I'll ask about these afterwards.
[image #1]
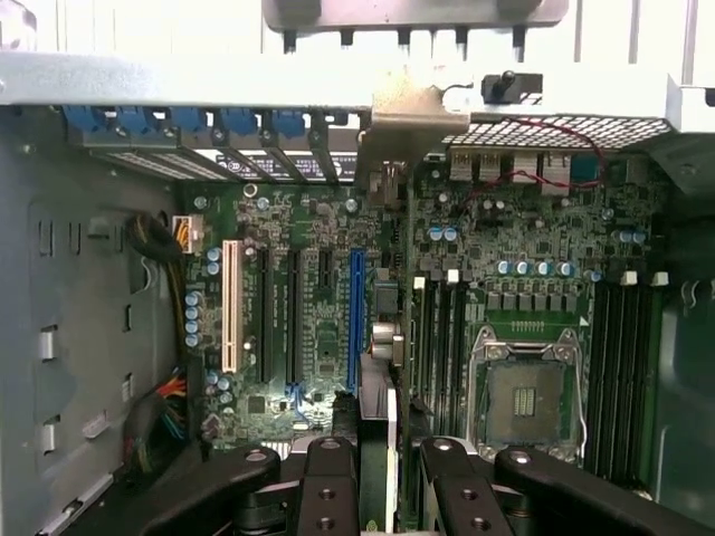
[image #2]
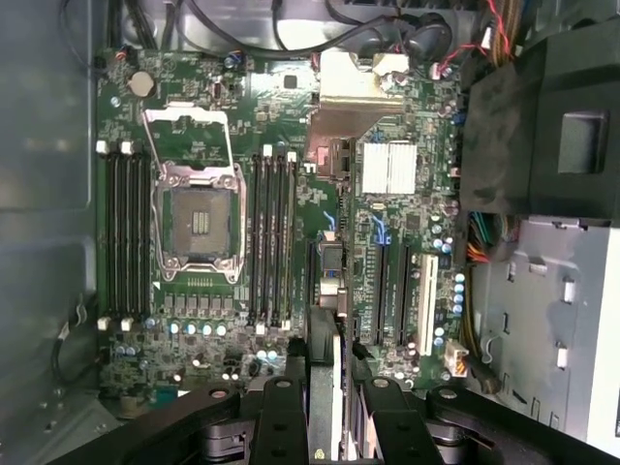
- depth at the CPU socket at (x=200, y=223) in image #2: 32.7 cm.
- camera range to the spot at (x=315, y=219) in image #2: 32.9 cm.
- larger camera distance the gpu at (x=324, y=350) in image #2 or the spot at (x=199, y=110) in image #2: The spot at (x=199, y=110) in image #2.
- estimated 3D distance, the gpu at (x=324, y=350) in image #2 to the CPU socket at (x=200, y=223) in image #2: 22.2 cm.
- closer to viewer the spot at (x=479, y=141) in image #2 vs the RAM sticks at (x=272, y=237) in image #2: The spot at (x=479, y=141) in image #2.
